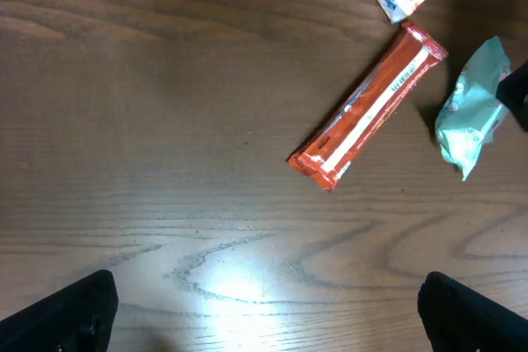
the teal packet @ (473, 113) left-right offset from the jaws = 20 centimetres right
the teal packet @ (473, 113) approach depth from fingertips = 23 centimetres
